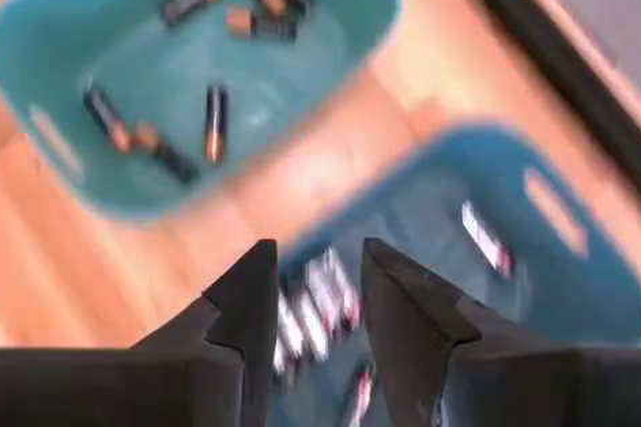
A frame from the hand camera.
Looking at the darker teal bin @ (573, 297), you'd find the gripper off to the left in this shot.
If the robot picked up the darker teal bin @ (573, 297), it would carry it to the silver battery @ (304, 305) by moving it to the left in the frame.
The darker teal bin @ (573, 297) sits, compared with the silver-black cylindrical battery @ (289, 331), to the right in the photo.
